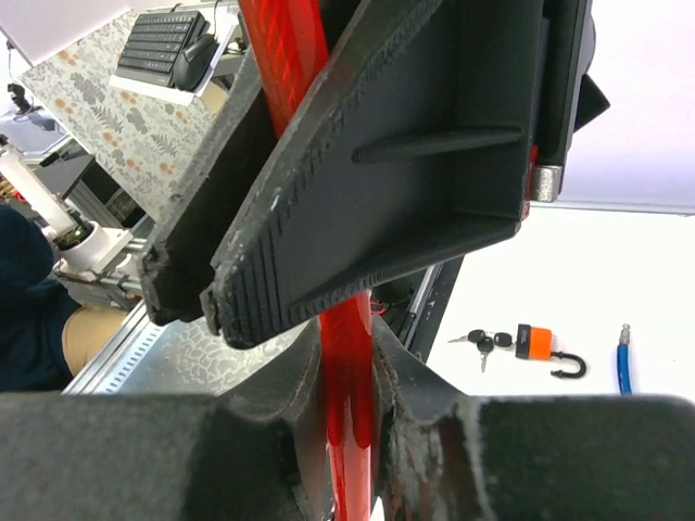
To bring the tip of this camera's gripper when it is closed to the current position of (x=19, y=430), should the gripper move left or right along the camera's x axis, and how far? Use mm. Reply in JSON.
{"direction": "left", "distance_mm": 25}

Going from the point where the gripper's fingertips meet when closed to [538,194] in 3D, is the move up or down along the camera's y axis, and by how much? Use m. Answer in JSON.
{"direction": "up", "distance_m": 0.037}

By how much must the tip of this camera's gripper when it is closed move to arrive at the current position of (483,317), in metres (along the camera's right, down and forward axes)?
(0.195, 0.058, 0.474)

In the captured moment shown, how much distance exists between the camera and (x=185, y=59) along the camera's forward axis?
684mm

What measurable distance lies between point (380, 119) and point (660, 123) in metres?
0.729

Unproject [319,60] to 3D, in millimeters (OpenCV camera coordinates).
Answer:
(-6, -36, 75)

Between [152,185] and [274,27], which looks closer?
[274,27]

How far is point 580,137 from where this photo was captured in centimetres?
68.3

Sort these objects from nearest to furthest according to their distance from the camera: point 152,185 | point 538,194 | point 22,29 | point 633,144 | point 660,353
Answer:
point 538,194
point 660,353
point 633,144
point 22,29
point 152,185

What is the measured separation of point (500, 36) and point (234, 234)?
0.072 meters

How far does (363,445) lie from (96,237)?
3.483 ft

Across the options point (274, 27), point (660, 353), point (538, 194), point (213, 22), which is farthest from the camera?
point (213, 22)

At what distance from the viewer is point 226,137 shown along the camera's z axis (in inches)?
2.98

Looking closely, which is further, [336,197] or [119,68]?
[119,68]

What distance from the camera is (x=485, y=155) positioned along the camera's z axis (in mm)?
99

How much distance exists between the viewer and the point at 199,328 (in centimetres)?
78.6

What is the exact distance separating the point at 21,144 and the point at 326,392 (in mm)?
2934

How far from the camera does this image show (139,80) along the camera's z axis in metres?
0.832

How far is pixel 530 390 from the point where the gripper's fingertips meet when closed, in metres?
0.464

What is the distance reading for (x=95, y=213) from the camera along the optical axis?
197.2 centimetres

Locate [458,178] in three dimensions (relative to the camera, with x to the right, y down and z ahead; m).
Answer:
(0.026, -0.021, 0.103)

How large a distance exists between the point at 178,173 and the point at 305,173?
2.363m

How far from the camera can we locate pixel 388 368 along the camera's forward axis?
0.091m

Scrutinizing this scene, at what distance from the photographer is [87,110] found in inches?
72.92

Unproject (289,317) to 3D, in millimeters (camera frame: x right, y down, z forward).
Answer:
(-10, 9, 72)

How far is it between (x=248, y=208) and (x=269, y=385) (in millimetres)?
34

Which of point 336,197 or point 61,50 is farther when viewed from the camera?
point 61,50
